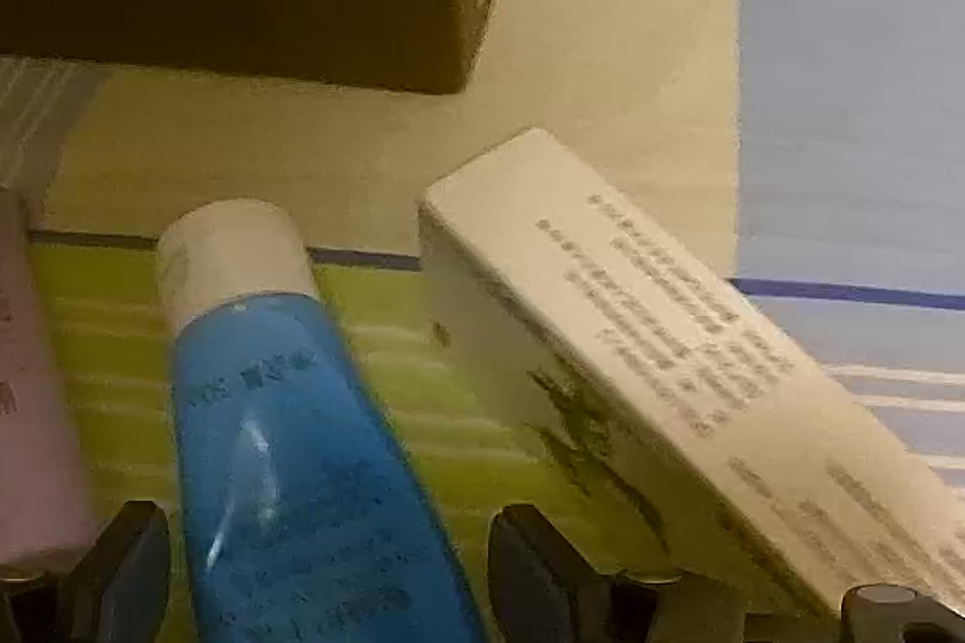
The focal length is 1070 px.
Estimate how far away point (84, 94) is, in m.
0.250
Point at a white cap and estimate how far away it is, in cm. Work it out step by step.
Pixel: (214, 255)
Opposite edges: (157, 277), (302, 242)
Size in pixels = √((302 − 157)² + (277 − 242)²) = 149 px
Actual size ≈ 2.7 cm
Depth = focal length × actual size ÷ size in pixels = 1070 × 2.7 ÷ 149 = 19.4 cm
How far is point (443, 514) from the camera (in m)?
0.176
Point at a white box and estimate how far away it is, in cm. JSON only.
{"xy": [656, 383], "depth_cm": 14.2}
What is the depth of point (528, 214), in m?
0.165
